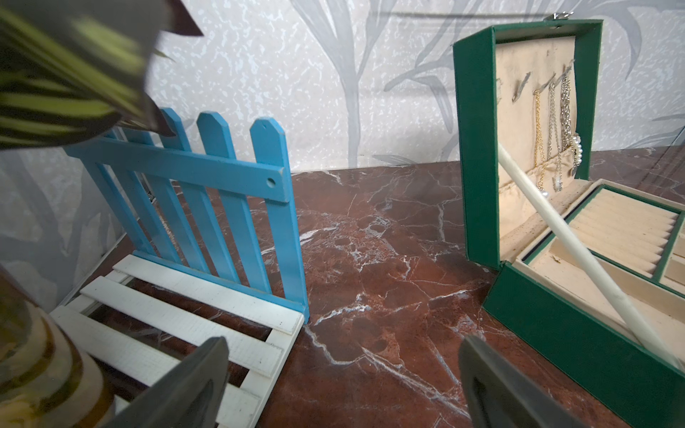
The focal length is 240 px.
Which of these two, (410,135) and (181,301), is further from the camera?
(410,135)

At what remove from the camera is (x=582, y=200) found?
273 millimetres

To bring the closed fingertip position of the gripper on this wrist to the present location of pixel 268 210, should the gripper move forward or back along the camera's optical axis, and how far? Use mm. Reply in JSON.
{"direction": "forward", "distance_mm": 66}

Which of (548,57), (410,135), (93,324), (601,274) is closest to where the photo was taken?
(601,274)

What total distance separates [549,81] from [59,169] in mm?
593

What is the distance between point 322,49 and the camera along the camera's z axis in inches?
15.62

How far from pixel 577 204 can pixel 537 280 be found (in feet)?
0.486

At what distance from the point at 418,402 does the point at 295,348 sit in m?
0.102

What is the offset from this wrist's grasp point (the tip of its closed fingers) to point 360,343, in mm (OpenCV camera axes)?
(16, 56, 113)

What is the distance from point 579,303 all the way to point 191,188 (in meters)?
0.288

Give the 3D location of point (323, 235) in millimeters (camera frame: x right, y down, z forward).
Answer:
(-24, 28, 318)

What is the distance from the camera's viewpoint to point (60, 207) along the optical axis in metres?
0.309

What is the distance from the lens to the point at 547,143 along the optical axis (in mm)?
269

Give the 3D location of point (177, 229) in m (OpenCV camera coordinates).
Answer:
(-0.147, 0.014, 0.215)

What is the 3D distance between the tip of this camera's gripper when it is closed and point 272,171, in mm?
94

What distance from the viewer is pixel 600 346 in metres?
0.160

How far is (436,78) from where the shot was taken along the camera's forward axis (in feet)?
1.464

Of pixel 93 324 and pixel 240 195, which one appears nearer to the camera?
pixel 240 195

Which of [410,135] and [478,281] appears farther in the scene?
[410,135]

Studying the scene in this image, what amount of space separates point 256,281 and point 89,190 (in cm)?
32.9

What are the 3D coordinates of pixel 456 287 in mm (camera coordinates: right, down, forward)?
(121, 73, 252)

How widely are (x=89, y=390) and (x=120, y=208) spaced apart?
144mm

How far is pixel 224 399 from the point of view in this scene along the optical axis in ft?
0.536

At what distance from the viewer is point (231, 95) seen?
0.411m

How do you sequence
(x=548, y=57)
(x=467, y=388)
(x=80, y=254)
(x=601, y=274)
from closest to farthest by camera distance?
(x=467, y=388)
(x=601, y=274)
(x=548, y=57)
(x=80, y=254)

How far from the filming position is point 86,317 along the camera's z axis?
20.7cm

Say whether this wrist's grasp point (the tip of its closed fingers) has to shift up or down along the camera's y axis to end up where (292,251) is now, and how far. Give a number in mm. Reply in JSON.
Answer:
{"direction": "up", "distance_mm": 24}
